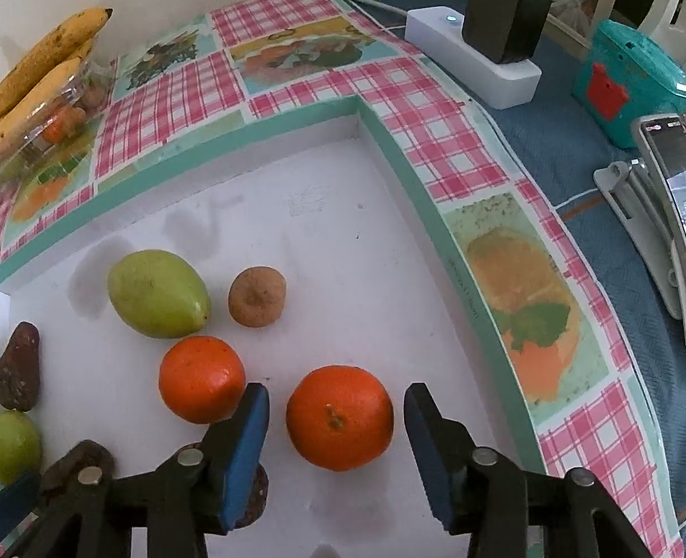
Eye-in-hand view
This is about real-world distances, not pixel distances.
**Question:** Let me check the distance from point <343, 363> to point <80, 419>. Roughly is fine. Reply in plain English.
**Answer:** approx 6 inches

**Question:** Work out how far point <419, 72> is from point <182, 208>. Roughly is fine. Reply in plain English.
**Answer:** roughly 7 inches

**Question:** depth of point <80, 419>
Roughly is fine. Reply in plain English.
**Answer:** It's 5 inches away.

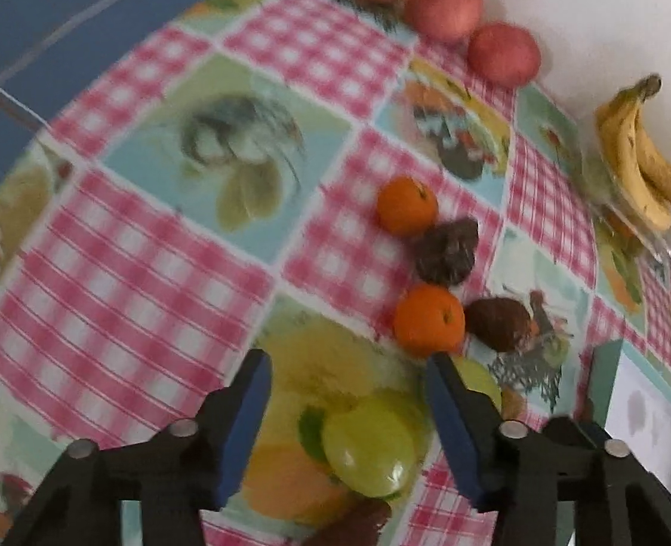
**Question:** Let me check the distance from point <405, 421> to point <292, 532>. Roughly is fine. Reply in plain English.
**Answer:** approx 3 inches

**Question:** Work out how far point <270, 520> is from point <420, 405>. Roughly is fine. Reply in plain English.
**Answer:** roughly 4 inches

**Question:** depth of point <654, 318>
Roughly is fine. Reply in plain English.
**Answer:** It's 12 inches away.

